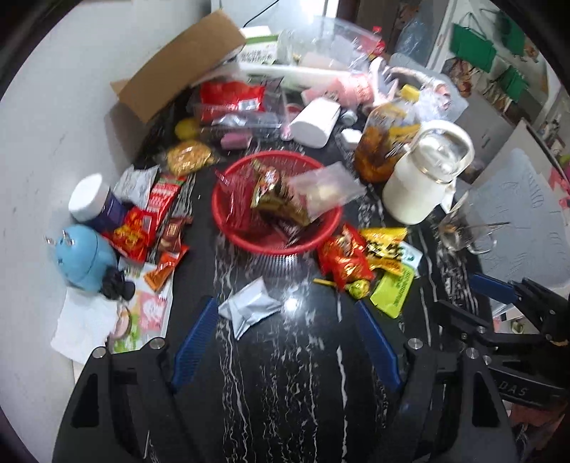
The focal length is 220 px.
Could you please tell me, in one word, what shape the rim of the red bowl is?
Round

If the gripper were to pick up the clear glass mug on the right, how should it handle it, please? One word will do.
Gently

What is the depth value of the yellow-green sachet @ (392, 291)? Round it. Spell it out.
Twenty-nine centimetres

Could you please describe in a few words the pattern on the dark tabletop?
White floral and vine-like pattern

